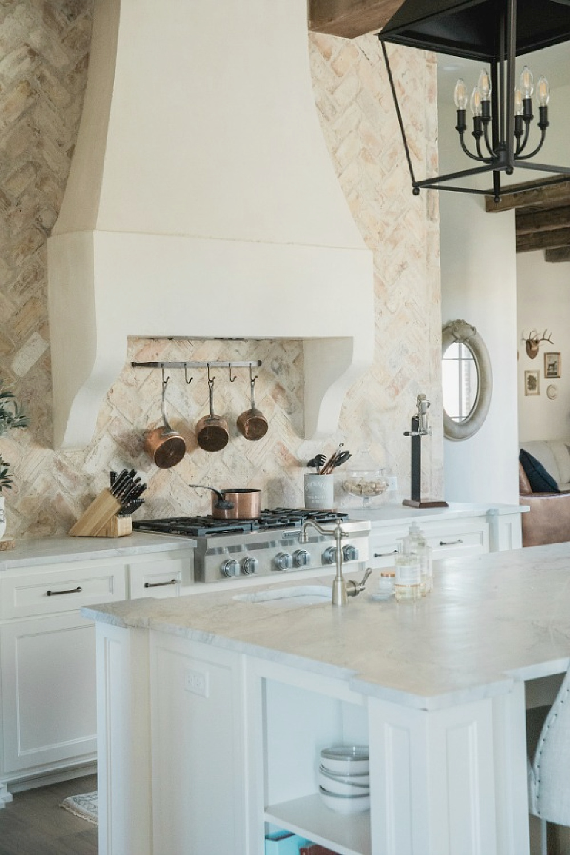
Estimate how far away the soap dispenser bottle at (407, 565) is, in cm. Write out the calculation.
Edge pixels: (407, 537), (407, 600)
Physical size ~ 17.9 cm
Size in the image = 600 - 537 = 63 px
Focal length ~ 1060 px
Distance = focal length * physical size / size in the image = 1060 * 17.9 / 63 = 301.2 cm
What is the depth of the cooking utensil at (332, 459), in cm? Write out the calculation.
Edge pixels: (343, 445), (320, 474)
Physical size ~ 20.7 cm
Size in the image = sqrt((343 - 320)**2 + (474 - 445)**2) = 37 px
Distance = focal length * physical size / size in the image = 1060 * 20.7 / 37 = 593.0 cm
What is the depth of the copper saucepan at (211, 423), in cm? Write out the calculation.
Edge pixels: (208, 378), (223, 449)
Physical size ~ 37.5 cm
Size in the image = sqrt((223 - 208)**2 + (449 - 378)**2) = 73 px
Distance = focal length * physical size / size in the image = 1060 * 37.5 / 73 = 544.5 cm
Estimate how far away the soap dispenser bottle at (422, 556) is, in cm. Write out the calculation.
Edge pixels: (413, 522), (429, 592)
Physical size ~ 21.1 cm
Size in the image = sqrt((429 - 413)**2 + (592 - 522)**2) = 72 px
Distance = focal length * physical size / size in the image = 1060 * 21.1 / 72 = 310.6 cm
